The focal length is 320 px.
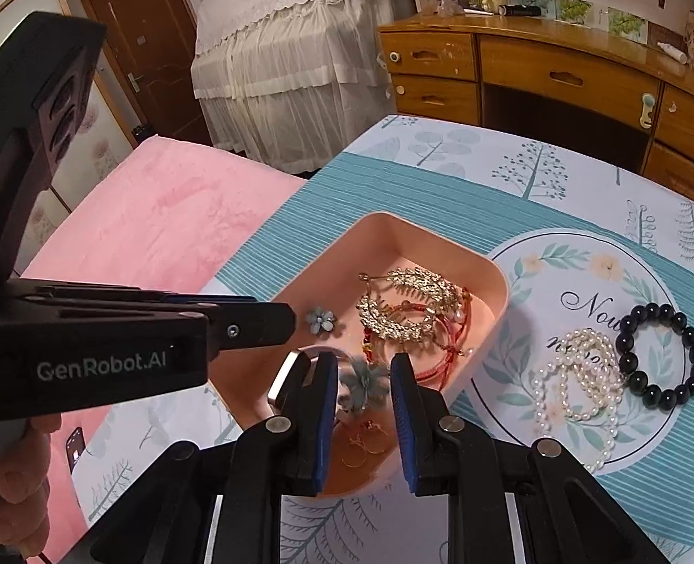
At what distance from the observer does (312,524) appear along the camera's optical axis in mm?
159

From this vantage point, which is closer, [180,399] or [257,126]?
[180,399]

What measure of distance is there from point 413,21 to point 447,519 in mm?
1153

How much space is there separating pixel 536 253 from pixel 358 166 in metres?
0.234

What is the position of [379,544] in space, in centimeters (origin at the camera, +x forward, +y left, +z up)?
(14.2, -1.7, -15.4)

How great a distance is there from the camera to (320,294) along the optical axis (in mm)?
242

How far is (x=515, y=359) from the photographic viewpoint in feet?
0.624

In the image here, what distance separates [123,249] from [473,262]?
88.0 cm

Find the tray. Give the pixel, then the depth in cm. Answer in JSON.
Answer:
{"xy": [498, 292], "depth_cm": 19.1}

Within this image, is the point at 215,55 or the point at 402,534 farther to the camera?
the point at 215,55

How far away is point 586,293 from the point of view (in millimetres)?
199

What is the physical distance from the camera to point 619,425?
0.135 metres

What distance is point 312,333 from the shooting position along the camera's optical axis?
0.237 meters

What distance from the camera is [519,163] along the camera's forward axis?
310 millimetres

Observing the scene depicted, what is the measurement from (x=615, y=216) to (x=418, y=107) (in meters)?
0.890

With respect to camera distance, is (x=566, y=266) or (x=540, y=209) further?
(x=540, y=209)

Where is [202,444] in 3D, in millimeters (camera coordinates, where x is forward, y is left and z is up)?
(211, 115, -126)

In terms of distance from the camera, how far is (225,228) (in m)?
0.601

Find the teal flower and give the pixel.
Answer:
[367, 380]
